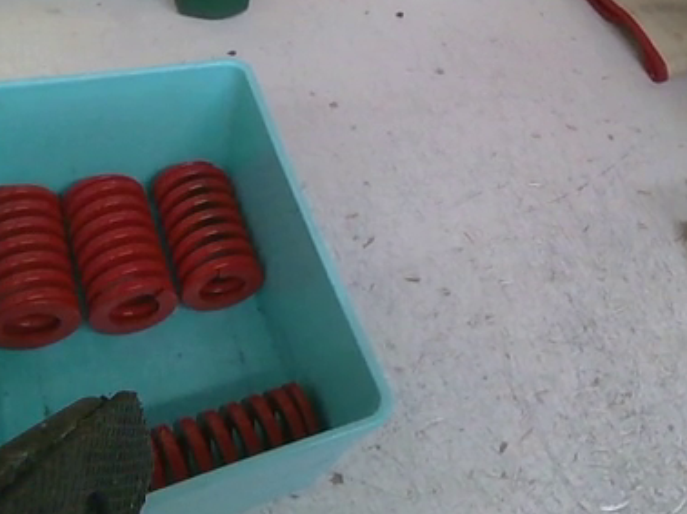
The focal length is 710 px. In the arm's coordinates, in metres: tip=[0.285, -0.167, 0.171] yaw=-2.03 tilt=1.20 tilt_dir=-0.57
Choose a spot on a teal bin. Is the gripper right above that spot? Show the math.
Teal bin: at (53, 129)
Spot straight below the gripper: below the picture
Offset right in the picture ≈ -0.112 m
Offset up in the picture ≈ 0.140 m
Picture right, in the arm's axes = (cos(yaw), sin(yaw)) = (cos(-2.03), sin(-2.03)) = (-0.443, -0.896)
Picture up, in the arm's axes = (-sin(yaw), cos(yaw)) = (0.896, -0.443)
Move = offset right * picture right + offset up * picture up = -0.112 * (-0.443, -0.896) + 0.140 * (0.896, -0.443) = (0.175, 0.038) m
Goal = tip + move = (0.285, -0.167) + (0.175, 0.038) = (0.460, -0.129) m
Length of the move = sqrt(0.175^2 + 0.038^2) = 0.179 m
Lined up (within 0.02 m)? 0.179 >= 0.02, so no
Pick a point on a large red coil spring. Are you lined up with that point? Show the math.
Large red coil spring: at (206, 237)
Spot straight below the gripper: below the picture
Offset right in the picture ≈ -0.054 m
Offset up in the picture ≈ 0.121 m
Picture right, in the arm's axes = (cos(yaw), sin(yaw)) = (cos(-2.03), sin(-2.03)) = (-0.443, -0.896)
Picture up, in the arm's axes = (-sin(yaw), cos(yaw)) = (0.896, -0.443)
Move = offset right * picture right + offset up * picture up = -0.054 * (-0.443, -0.896) + 0.121 * (0.896, -0.443) = (0.132, -0.005) m
Goal = tip + move = (0.285, -0.167) + (0.132, -0.005) = (0.417, -0.172) m
Length of the move = sqrt(0.132^2 + (-0.005)^2) = 0.132 m
Lined up (within 0.02 m)? 0.132 >= 0.02, so no
